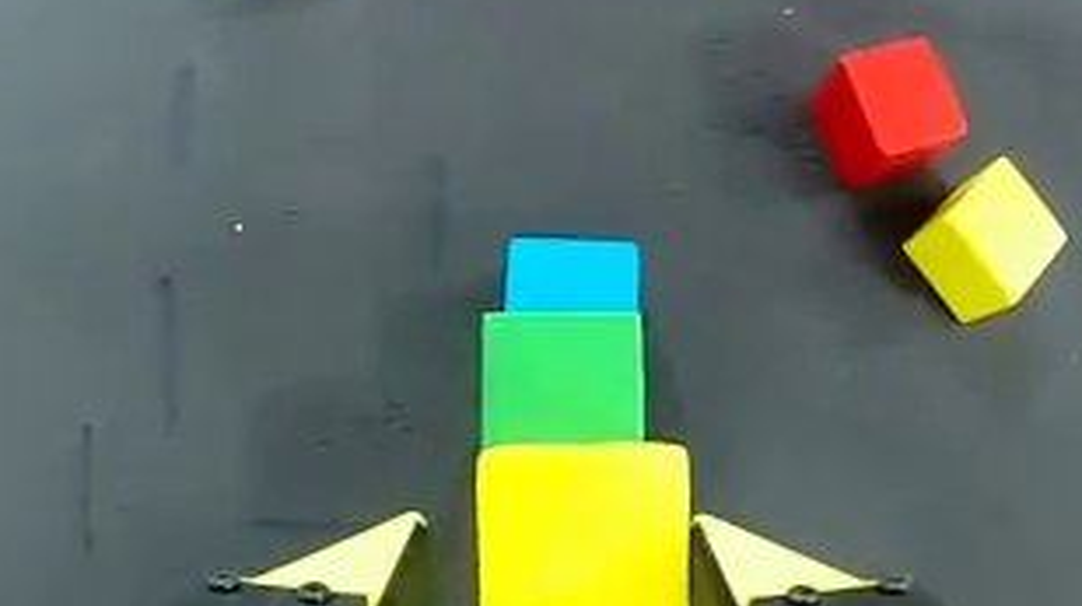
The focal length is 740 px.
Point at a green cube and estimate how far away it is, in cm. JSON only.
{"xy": [565, 373], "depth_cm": 13.9}
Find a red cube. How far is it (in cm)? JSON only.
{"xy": [891, 110], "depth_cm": 18.1}
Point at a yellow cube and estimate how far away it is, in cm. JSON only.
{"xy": [579, 527], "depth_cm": 10.0}
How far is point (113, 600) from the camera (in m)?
0.179
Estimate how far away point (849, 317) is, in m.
0.197
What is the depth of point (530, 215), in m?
0.206
